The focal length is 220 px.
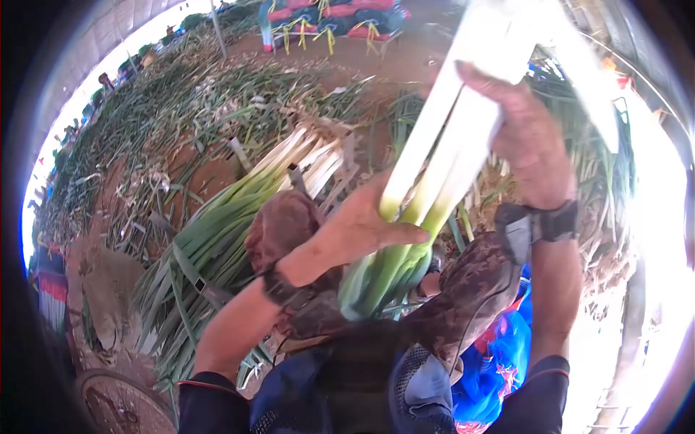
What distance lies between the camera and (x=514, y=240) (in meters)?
0.178

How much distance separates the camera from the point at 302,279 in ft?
0.772

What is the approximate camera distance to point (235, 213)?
551 mm

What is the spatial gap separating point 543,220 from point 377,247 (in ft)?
0.584

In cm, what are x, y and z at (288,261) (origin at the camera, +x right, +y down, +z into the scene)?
(-8.2, 4.4, 23.1)

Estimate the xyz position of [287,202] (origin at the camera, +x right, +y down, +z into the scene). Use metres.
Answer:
(-0.148, -0.037, 0.421)

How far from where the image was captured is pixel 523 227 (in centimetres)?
16.9

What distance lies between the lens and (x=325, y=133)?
795 millimetres

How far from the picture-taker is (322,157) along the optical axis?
75.6 centimetres

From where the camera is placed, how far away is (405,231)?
0.244 m

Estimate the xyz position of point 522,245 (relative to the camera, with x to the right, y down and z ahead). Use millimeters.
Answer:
(159, 24, 180)

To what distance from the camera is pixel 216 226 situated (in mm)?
494

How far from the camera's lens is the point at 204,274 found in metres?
0.441
